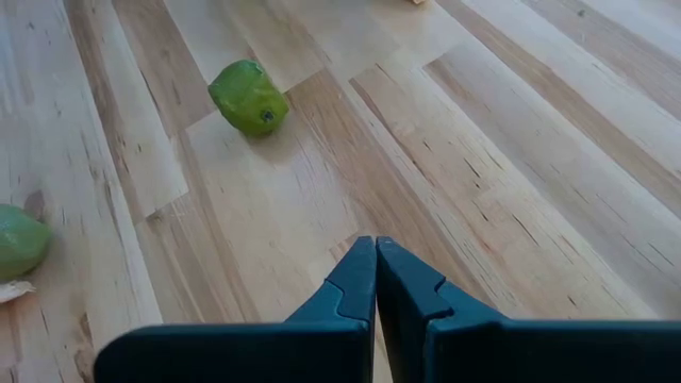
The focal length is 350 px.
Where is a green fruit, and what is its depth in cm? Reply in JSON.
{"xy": [247, 97], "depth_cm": 20.5}
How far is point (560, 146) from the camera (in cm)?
19.8
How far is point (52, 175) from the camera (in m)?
0.258
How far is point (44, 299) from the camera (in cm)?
22.0
